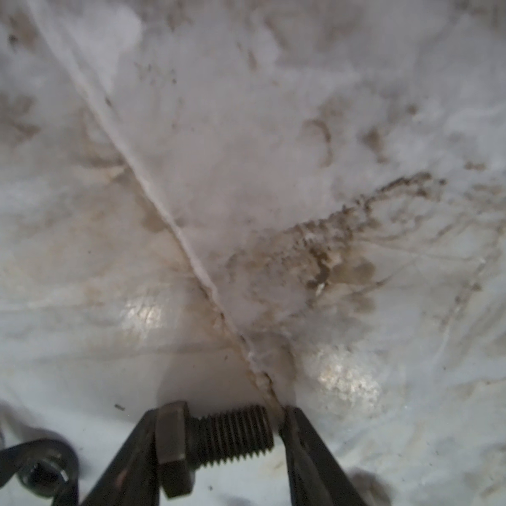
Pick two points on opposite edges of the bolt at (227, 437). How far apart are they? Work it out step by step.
True size ≈ 3.5 cm
Edges: (156, 453), (271, 428)
Apparent size = √((271 − 156)² + (453 − 428)²) = 118 px
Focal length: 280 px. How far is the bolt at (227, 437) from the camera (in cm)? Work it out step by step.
Depth = focal length × true size ÷ apparent size = 280 × 3.5 ÷ 118 = 8.3 cm
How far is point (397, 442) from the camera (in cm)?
9.6
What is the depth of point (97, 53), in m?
0.071
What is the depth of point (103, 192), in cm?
8.1
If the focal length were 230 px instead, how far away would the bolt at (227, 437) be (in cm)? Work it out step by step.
Depth = focal length × true size ÷ apparent size = 230 × 3.5 ÷ 118 = 6.8 cm
